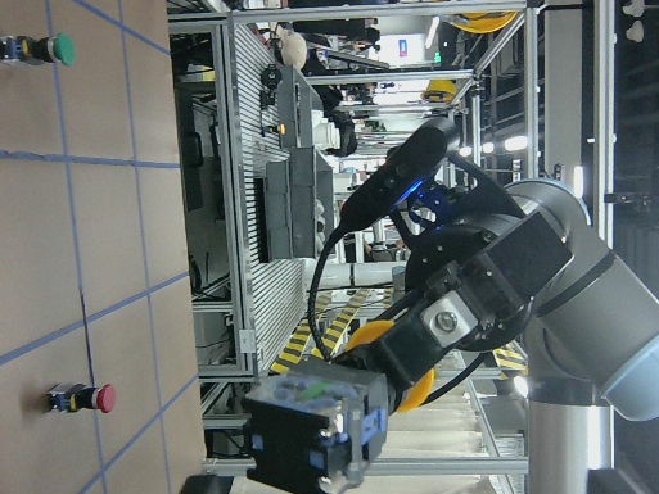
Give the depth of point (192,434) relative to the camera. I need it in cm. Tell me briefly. The picture puts point (192,434) at a depth of 134.6 cm.
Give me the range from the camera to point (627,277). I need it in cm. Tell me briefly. The z-distance from the camera to point (627,277) is 41.5 cm.
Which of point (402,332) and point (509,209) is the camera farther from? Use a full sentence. Comparing point (509,209) and point (402,332), the more distant object is point (509,209).
